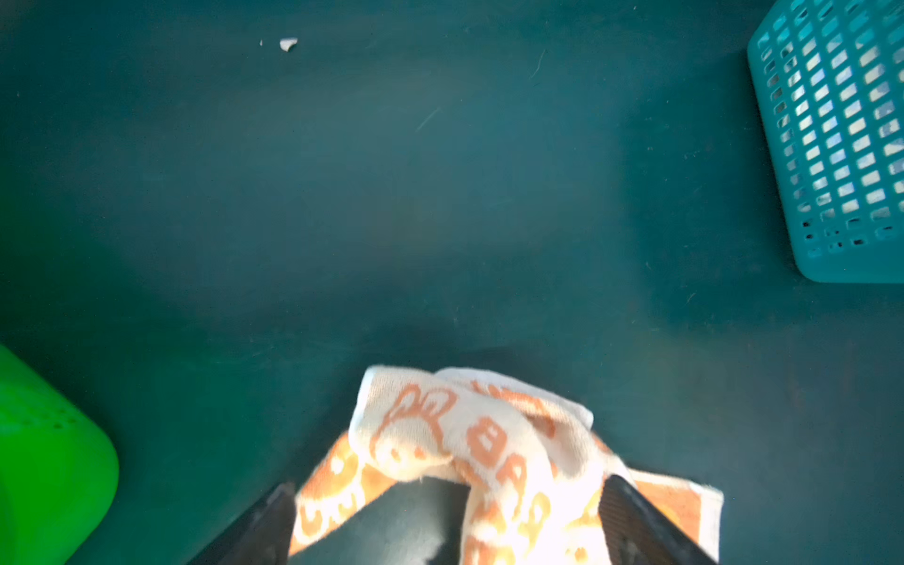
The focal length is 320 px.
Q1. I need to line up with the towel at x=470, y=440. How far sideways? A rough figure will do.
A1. 1 centimetre to the right

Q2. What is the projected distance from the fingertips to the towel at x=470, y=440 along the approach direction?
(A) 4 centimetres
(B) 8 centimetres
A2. (A) 4 centimetres

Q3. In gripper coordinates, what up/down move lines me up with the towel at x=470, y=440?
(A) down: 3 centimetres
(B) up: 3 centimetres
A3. (A) down: 3 centimetres

